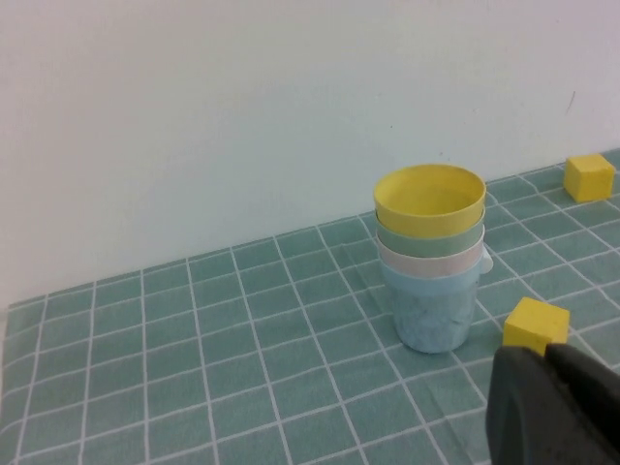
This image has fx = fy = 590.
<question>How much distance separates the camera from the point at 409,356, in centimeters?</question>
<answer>Approx. 47.6 centimeters</answer>
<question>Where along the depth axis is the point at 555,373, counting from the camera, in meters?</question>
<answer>Approx. 0.100 meters</answer>
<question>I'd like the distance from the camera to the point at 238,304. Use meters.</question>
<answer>Approx. 0.565 meters</answer>
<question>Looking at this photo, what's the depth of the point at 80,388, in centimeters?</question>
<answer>Approx. 49.8 centimeters</answer>
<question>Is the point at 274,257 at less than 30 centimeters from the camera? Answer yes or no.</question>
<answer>No</answer>
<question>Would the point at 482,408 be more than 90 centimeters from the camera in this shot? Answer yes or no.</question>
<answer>No</answer>
